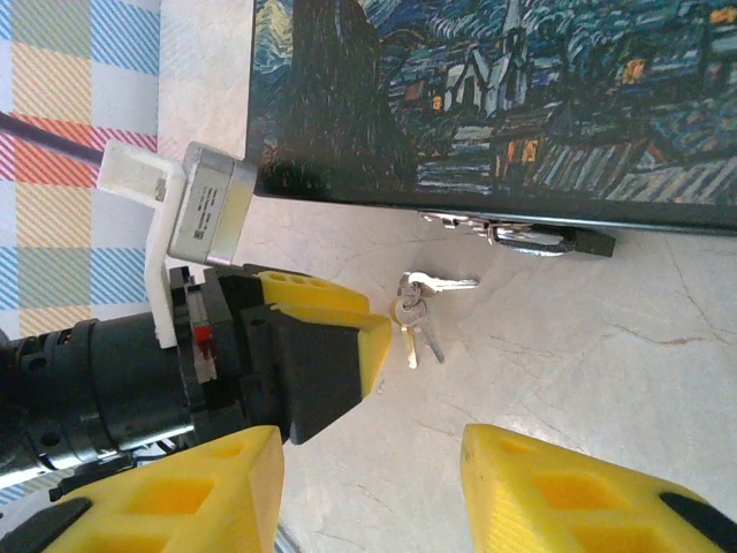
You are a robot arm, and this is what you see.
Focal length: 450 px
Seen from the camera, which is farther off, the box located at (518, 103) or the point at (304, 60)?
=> The point at (304, 60) is deeper.
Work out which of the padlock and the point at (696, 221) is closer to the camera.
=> That's the point at (696, 221).
